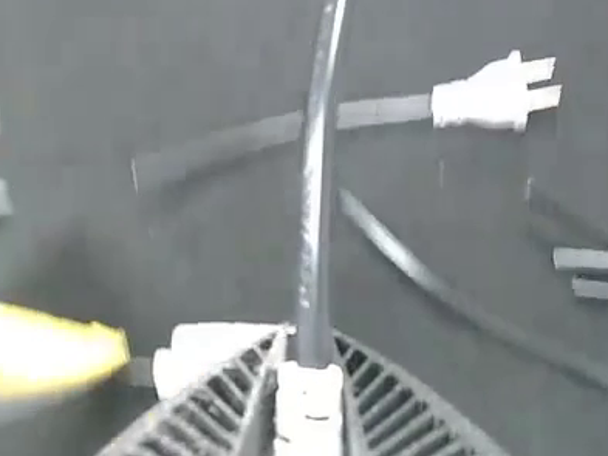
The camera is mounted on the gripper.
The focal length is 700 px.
direct distance the surface at <158, 388>–the white plug near <310, 424> = 6.4 in.
shallower of the surface at <537, 22> and the white plug near <310, 424> = The white plug near <310, 424>.
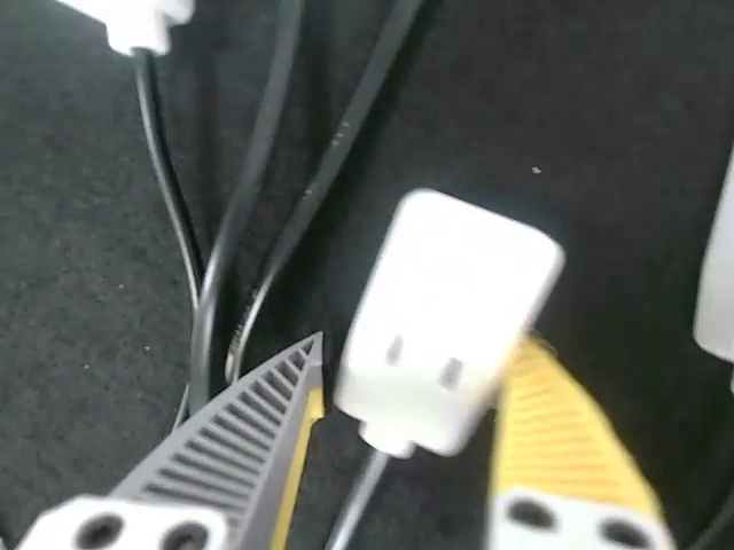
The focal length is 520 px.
direct distance the surface at <123, 207>–the surface at <151, 511> = 3.2 in.
shallower of the surface at <123, 207> and the white outlet socket near <450, 307> = The white outlet socket near <450, 307>.
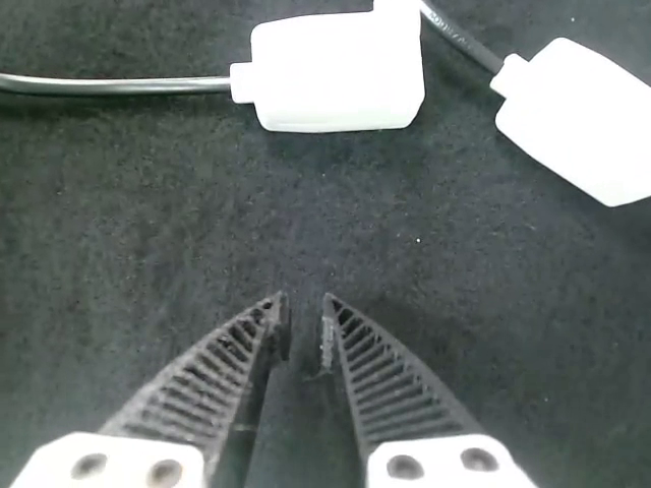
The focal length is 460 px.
direct distance the surface at <597, 273>–the surface at <307, 177> = 3.7 in.
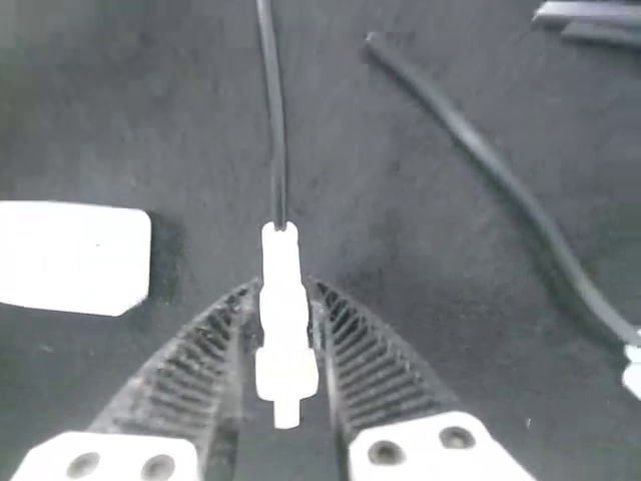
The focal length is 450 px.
direct distance the surface at <497, 91>–the white block near <70, 257> = 5.7 in.
